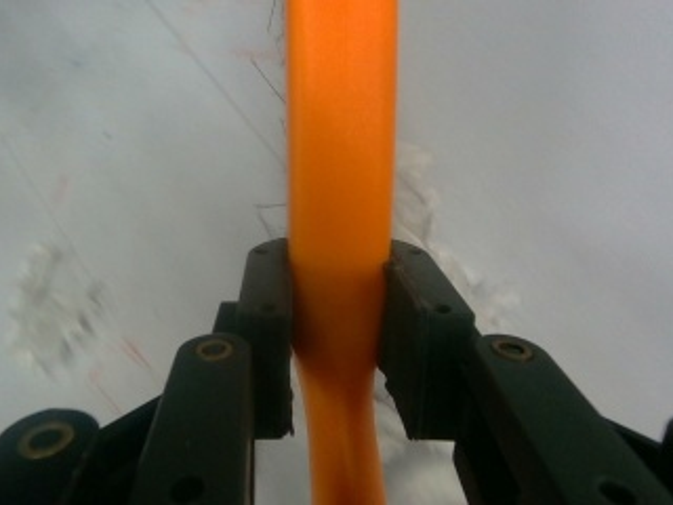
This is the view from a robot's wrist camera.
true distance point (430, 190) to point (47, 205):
16.1 centimetres
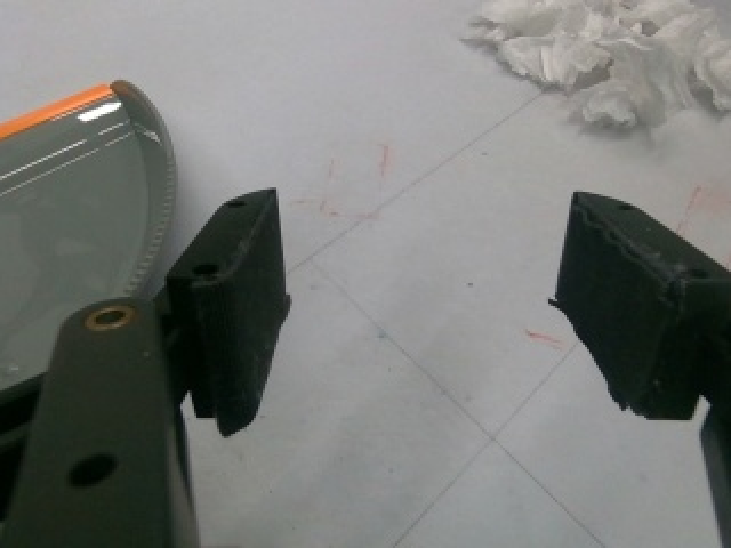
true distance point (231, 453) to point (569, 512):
10.4 centimetres
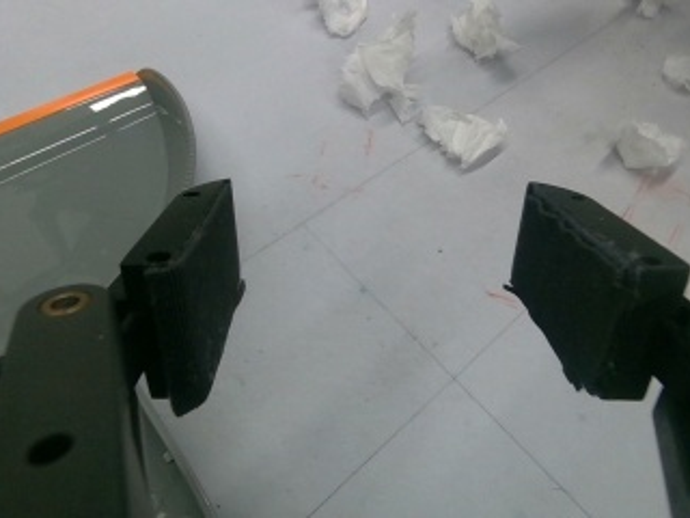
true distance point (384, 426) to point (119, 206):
15.0 centimetres
